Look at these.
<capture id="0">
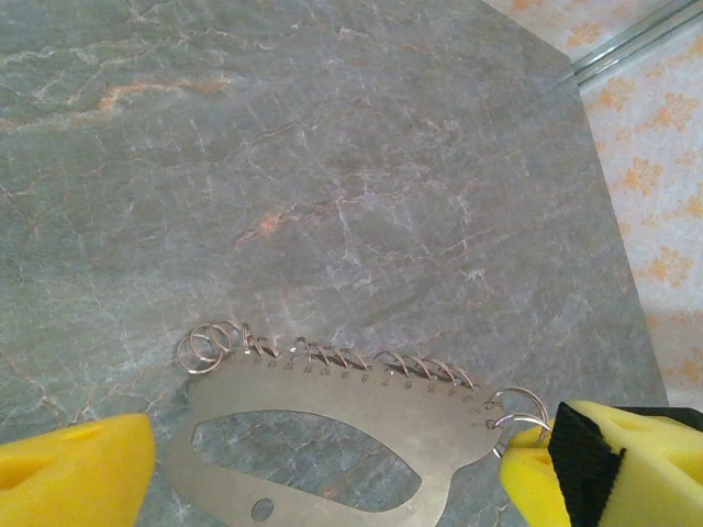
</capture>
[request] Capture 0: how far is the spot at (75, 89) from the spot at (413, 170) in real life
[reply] 25.5 cm
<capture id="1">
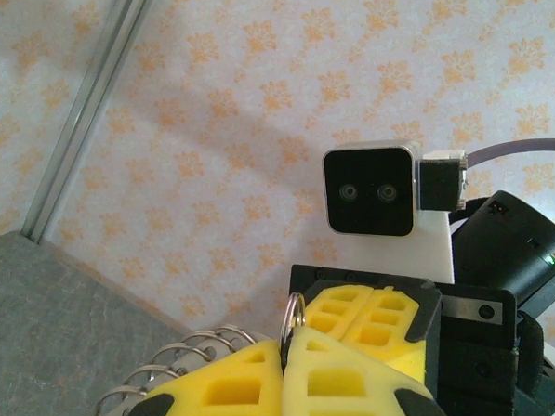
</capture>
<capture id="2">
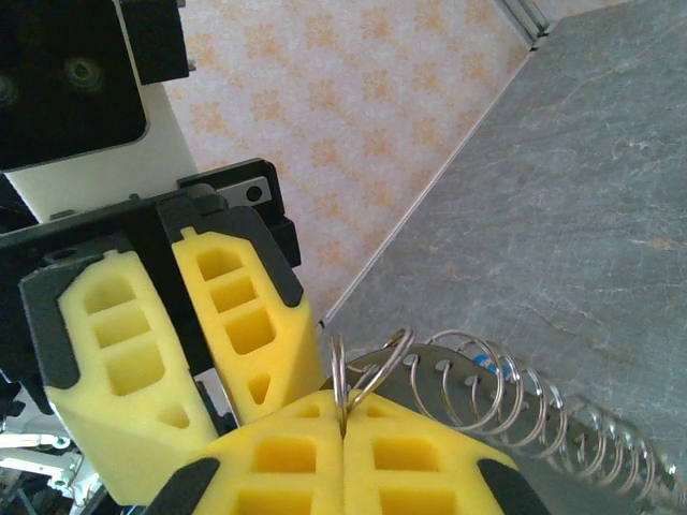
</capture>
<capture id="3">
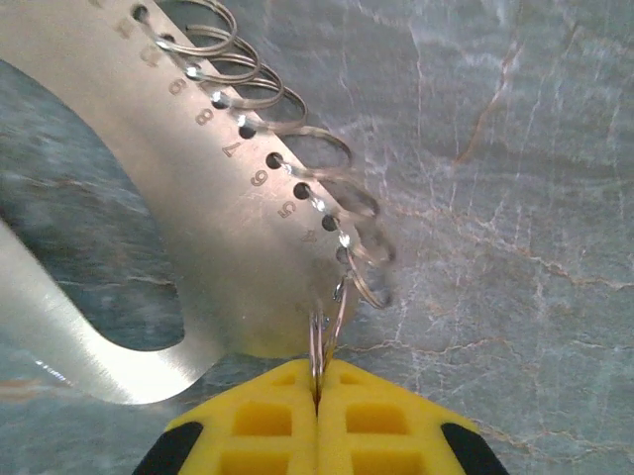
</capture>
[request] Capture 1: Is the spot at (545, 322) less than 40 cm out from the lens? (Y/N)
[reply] N
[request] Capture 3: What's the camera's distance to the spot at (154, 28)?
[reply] 9.9 cm
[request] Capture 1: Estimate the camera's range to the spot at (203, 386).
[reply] 7.0 cm
